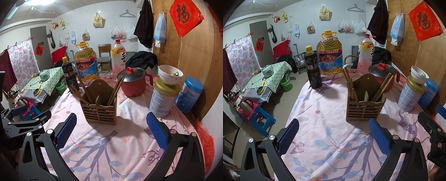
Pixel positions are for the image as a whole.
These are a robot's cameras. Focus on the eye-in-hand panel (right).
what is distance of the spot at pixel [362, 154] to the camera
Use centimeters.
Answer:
It's about 24.8 centimeters away.
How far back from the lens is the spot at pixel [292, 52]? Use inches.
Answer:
Depth: 95.1 inches.
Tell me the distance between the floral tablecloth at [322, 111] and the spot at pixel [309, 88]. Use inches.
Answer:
Looks like 8.2 inches.
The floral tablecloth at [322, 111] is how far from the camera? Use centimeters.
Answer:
The depth is 41.6 centimeters.
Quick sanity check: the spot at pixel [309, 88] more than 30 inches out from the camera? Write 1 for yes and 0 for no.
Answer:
0
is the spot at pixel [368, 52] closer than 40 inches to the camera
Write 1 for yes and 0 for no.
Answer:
1
